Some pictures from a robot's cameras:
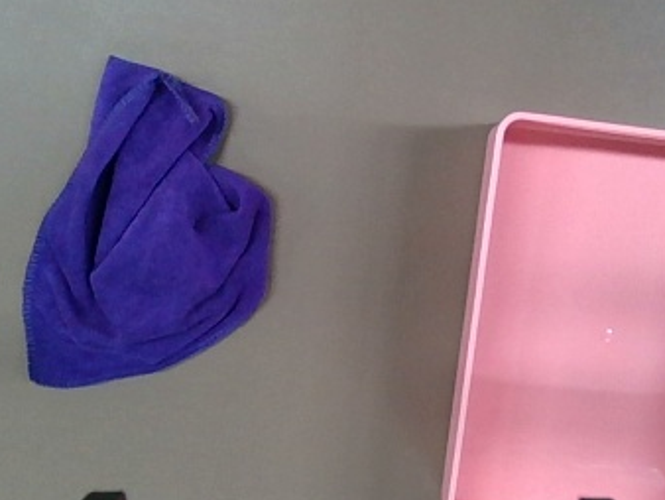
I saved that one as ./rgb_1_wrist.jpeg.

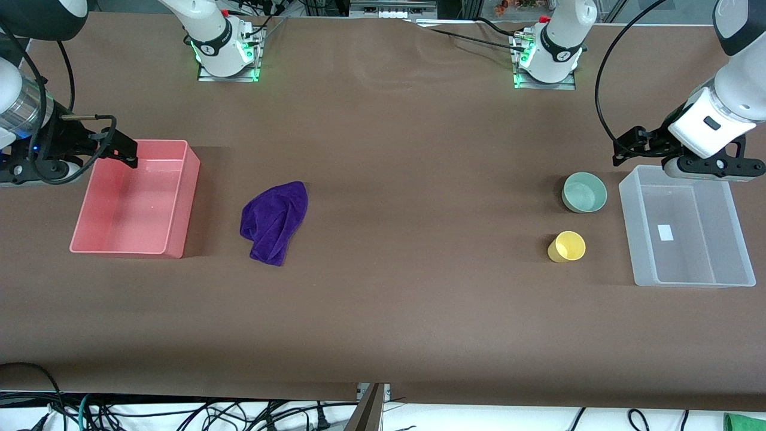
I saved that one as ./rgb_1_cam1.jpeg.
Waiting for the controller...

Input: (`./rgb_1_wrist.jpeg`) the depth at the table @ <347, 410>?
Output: roughly 600 millimeters
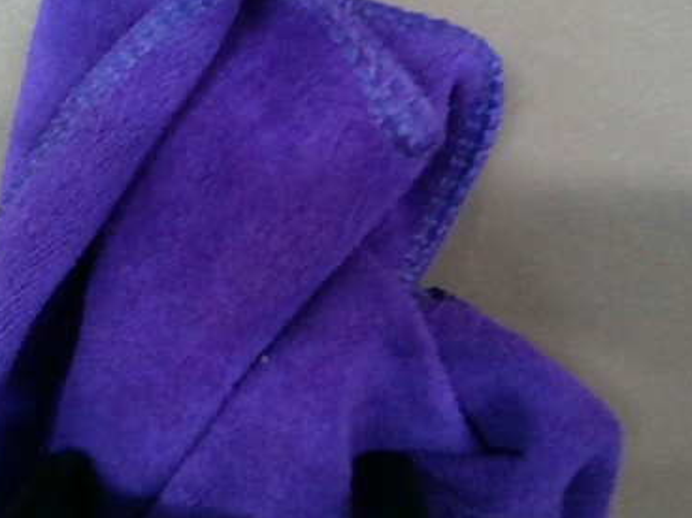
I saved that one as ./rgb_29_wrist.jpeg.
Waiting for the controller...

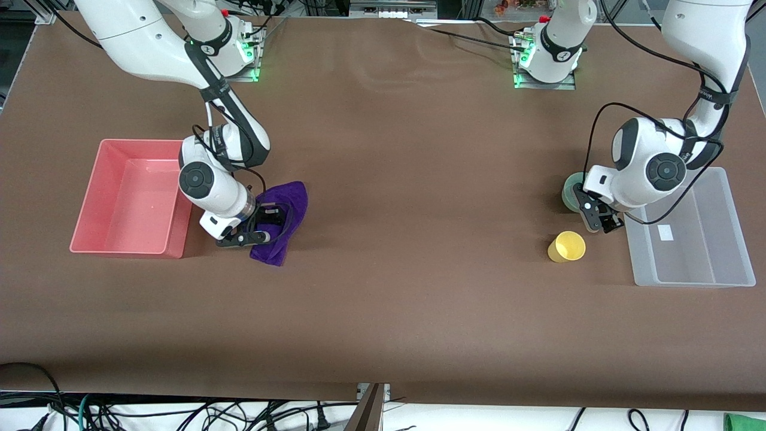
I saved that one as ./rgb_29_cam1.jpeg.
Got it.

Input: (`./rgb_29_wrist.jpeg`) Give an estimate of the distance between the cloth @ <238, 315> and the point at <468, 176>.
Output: roughly 51 millimeters
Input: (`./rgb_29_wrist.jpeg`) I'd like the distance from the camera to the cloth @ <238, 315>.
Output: roughly 124 millimeters
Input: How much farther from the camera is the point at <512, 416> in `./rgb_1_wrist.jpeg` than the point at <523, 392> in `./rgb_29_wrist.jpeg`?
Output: 448 millimeters
